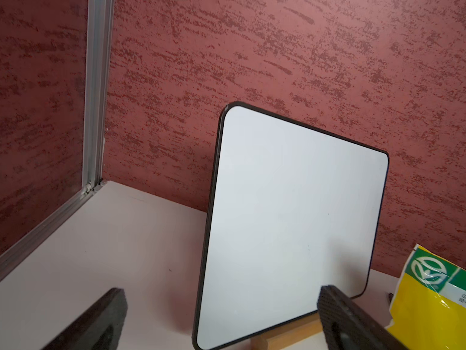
Per the end effector's camera, does it need to go up or down to point at the wooden stand @ column 296, row 331?
Answer: down
Is the wooden stand @ column 296, row 331 left or right of the robot hand?
Answer: right
how much further does the gripper need to advance to be level with the wooden stand @ column 296, row 331
Answer: 12.3 cm
